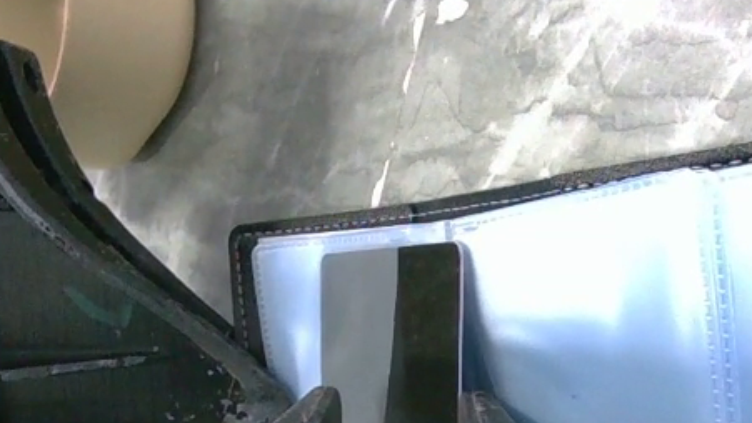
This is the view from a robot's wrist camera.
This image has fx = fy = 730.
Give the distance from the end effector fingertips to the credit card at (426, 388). 7 millimeters away.
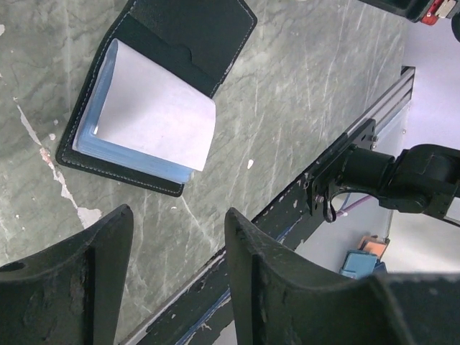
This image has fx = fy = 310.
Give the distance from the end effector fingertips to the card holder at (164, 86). 95 millimeters away.
